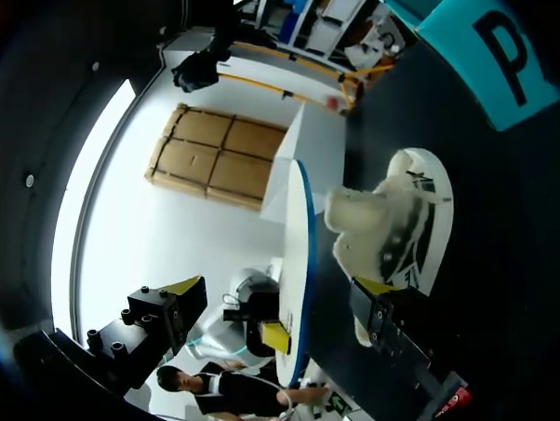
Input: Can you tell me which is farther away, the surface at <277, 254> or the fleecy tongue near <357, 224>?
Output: The surface at <277, 254> lies farther out.
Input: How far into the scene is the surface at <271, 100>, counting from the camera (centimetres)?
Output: Roughly 187.0 cm.
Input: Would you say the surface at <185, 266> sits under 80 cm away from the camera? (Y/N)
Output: N
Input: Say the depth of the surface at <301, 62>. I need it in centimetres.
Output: 156.0 cm, roughly.
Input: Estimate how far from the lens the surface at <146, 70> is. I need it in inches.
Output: 59.7 in or so.
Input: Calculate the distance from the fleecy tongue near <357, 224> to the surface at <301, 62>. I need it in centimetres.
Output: 201.0 cm
